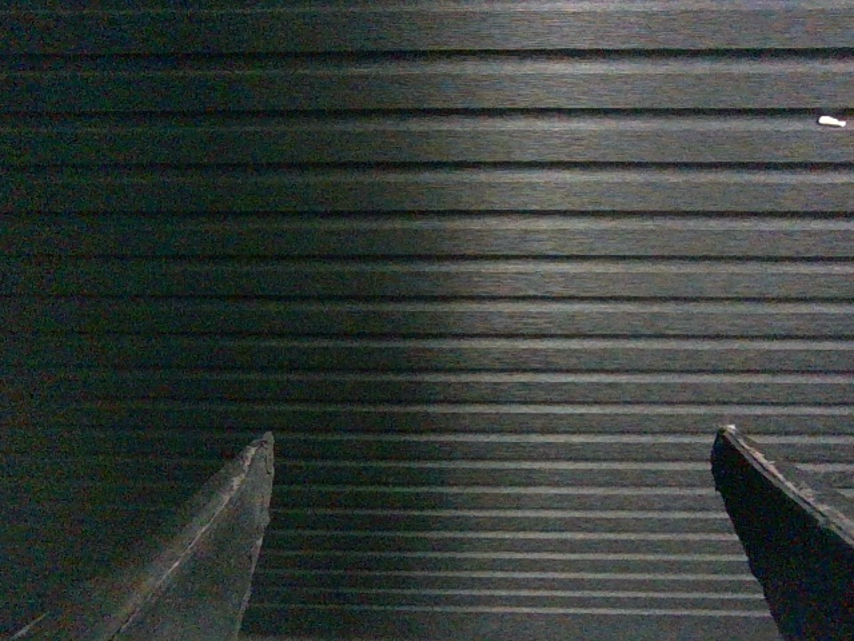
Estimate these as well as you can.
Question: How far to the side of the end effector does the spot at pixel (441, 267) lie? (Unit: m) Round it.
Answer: 0.01 m to the left

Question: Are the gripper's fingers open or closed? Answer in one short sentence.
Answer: The gripper's fingers are open.

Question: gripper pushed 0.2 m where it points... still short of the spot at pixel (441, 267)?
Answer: no

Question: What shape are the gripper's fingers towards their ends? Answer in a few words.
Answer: Tapered to a point

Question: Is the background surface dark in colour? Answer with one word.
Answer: Yes

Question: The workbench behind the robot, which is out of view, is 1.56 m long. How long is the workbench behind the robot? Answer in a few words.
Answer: 1.56 m

